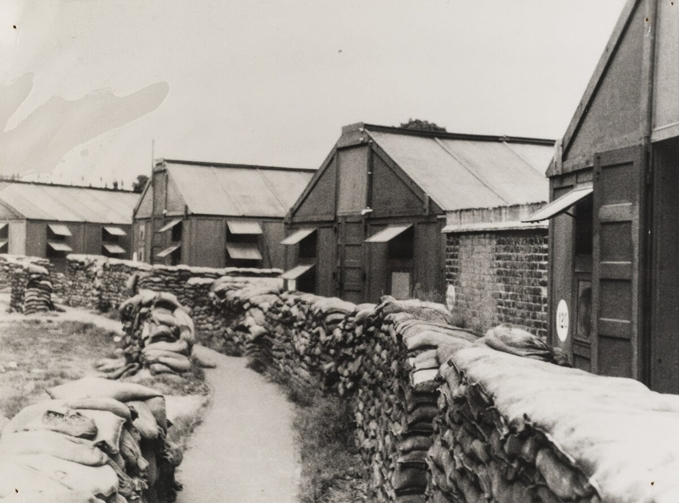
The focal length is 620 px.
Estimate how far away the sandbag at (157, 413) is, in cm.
755.1
